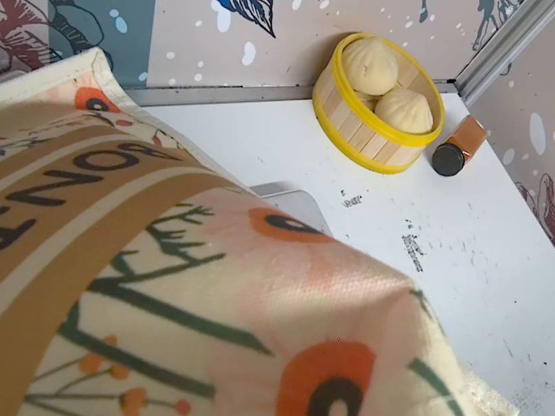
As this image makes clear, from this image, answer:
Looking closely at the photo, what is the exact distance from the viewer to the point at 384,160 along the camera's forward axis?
546mm

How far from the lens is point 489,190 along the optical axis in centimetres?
64.5

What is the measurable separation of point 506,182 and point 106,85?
0.60 meters

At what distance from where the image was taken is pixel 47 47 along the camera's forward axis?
0.44 m

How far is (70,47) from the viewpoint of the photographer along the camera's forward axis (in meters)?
0.45

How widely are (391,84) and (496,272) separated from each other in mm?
267

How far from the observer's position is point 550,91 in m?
0.69

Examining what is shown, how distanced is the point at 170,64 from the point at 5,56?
144mm

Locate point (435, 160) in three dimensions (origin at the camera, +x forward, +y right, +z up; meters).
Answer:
(0.606, 0.222, 0.062)

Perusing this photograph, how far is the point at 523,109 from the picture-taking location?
0.73 metres

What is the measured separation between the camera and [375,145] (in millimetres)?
531

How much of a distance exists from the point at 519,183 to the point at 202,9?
0.60 metres

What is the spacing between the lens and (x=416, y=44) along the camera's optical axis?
0.67 metres

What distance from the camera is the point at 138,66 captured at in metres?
0.49

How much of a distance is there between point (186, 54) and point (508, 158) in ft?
1.90

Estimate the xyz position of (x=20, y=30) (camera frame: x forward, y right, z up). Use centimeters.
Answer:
(41.8, -20.7, 13.5)

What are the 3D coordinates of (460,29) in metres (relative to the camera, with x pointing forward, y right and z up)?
(0.683, 0.288, 0.260)
